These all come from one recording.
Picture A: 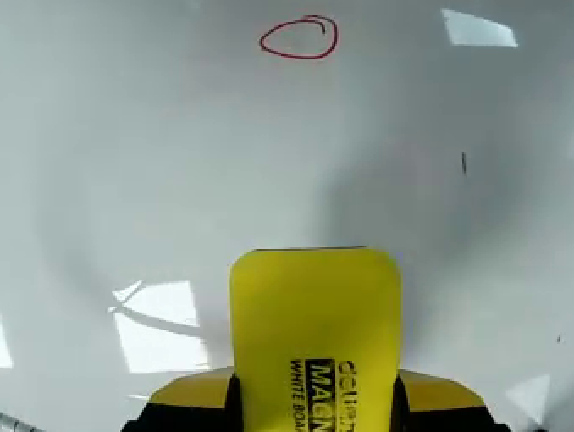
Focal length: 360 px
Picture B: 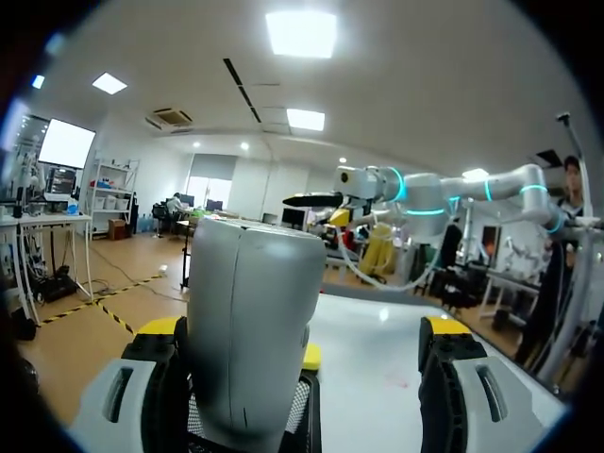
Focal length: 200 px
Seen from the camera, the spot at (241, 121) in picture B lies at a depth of 3.175 m.
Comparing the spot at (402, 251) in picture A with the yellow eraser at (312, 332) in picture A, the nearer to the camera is the yellow eraser at (312, 332) in picture A.
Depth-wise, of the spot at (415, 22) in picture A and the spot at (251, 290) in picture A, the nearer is the spot at (251, 290) in picture A.
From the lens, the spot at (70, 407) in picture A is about 0.194 m away.
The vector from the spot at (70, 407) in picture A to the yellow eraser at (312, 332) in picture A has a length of 0.220 m.
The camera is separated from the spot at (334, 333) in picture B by 0.354 m.
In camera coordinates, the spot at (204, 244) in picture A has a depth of 0.189 m.
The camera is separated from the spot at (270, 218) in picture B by 4.558 m.
